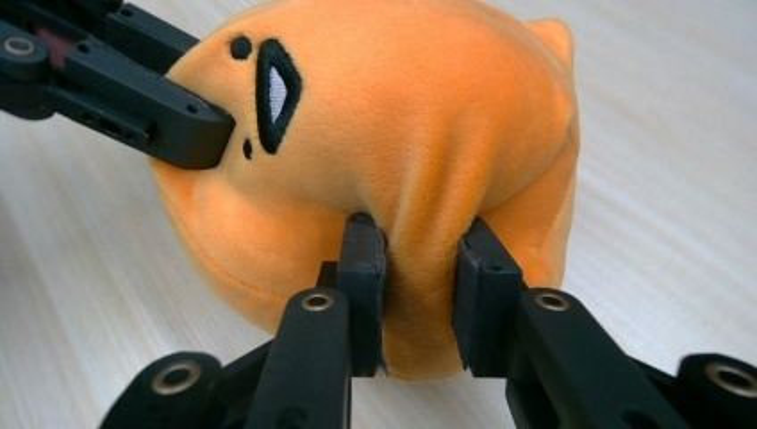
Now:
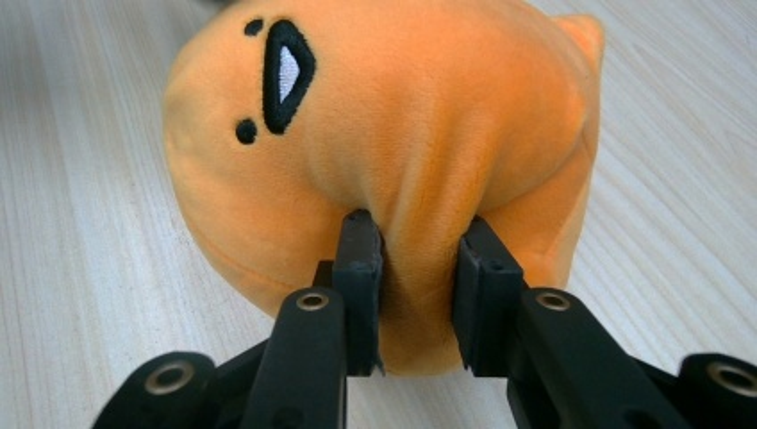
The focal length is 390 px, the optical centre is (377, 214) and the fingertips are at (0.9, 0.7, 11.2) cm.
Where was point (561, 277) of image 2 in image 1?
[557, 276]
